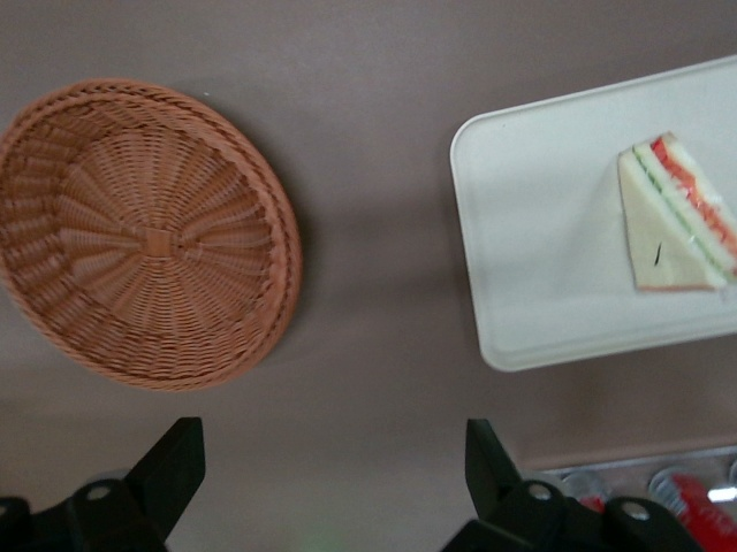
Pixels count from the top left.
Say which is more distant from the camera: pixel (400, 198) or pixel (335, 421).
Pixel (335, 421).
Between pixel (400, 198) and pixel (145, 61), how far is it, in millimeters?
Best guess: 263 mm.
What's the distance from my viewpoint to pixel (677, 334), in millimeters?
467 mm, roughly.
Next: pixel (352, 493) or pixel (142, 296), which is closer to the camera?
The nearer one is pixel (142, 296).
